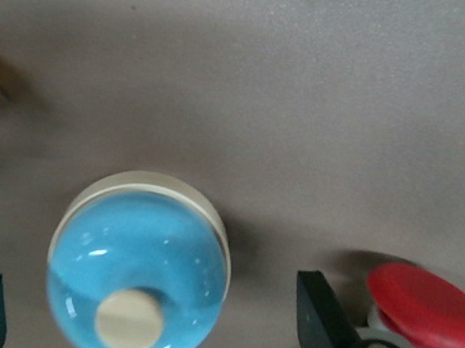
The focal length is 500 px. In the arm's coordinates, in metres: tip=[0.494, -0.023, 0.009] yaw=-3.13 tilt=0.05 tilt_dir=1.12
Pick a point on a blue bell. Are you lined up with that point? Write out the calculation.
Blue bell: at (139, 269)
Going straight down, the gripper lands at: (149, 281)
Gap right in the picture ≈ -0.002 m
Gap up in the picture ≈ 0.013 m
Picture right, in the arm's axes = (cos(yaw), sin(yaw)) = (cos(-3.13), sin(-3.13)) = (-1.000, -0.012)
Picture up, in the arm's axes = (-sin(yaw), cos(yaw)) = (0.012, -1.000)
Move = gap right · picture right + gap up · picture up = -0.002 · (-1.000, -0.012) + 0.013 · (0.012, -1.000) = (0.002, -0.013) m
Goal = tip + move = (0.494, -0.023) + (0.002, -0.013) = (0.496, -0.036) m
Length of the move = √(0.002² + (-0.013)²) = 0.013 m
Lined up (within 0.02 m)? 0.013 < 0.02, so yes
